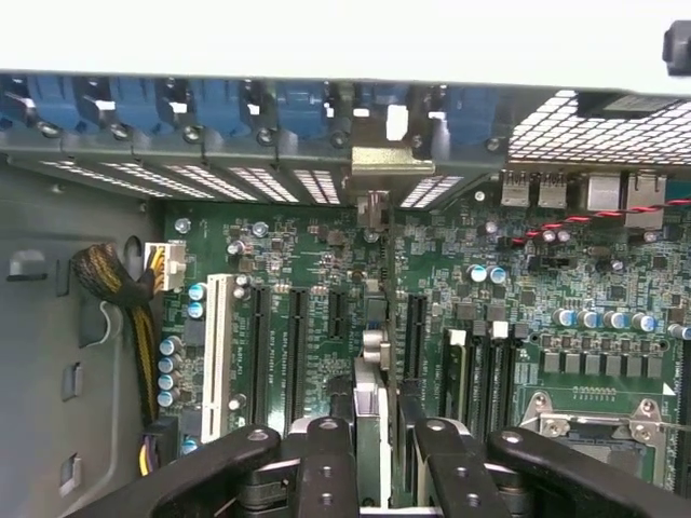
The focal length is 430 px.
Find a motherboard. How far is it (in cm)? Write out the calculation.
Position in the image: (551, 334)
Edges: (165, 307), (683, 346)
Span in the image = sqrt((683 - 165)^2 + (346 - 307)^2) = 519 px
Real span: about 27.5 cm
Depth = focal length * real span / span in the image = 430 * 27.5 / 519 = 22.8 cm
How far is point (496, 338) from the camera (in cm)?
20.8
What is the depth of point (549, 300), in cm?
22.2
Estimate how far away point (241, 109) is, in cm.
10.6
